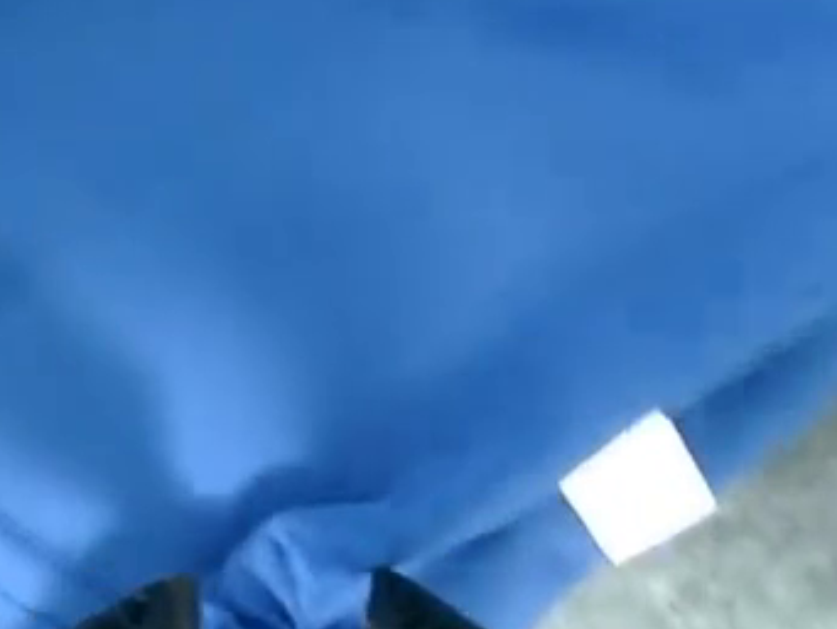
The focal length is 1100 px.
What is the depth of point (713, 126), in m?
0.123
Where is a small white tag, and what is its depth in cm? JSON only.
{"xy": [641, 490], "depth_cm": 13.2}
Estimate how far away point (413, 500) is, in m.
0.132
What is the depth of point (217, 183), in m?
0.123
